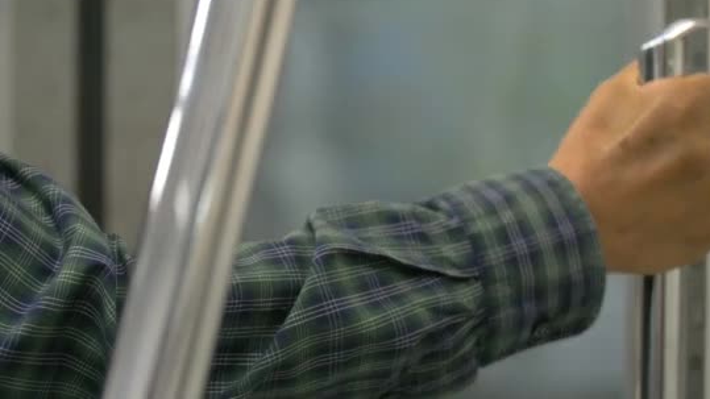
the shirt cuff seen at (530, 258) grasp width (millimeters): 80
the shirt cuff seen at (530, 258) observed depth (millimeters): 646
